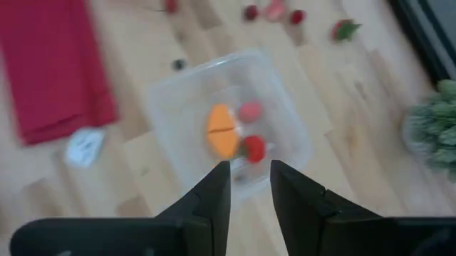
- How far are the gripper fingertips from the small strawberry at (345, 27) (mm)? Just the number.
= 380
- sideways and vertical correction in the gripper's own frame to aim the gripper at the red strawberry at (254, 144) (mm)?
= 24 to the right, 79 down
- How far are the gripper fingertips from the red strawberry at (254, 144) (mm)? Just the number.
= 217
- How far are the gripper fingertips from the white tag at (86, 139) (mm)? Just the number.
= 285
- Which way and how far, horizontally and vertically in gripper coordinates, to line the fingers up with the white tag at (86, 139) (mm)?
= 203 to the left, 66 down
